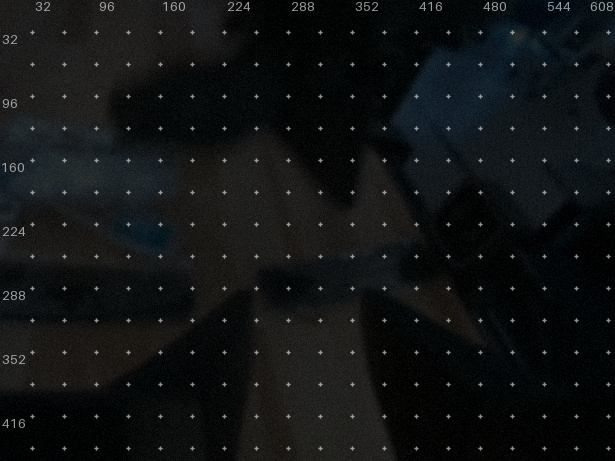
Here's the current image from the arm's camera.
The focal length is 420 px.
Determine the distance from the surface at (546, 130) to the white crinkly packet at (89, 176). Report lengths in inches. 139.5 inches
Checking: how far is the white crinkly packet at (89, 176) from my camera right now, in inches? 7.9 inches
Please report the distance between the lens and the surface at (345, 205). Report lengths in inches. 8.9 inches
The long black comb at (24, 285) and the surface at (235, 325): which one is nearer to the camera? the surface at (235, 325)
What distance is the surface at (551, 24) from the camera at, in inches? 144.3 inches
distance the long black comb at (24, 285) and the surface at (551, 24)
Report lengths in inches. 176.6 inches
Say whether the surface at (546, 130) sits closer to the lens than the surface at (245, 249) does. no
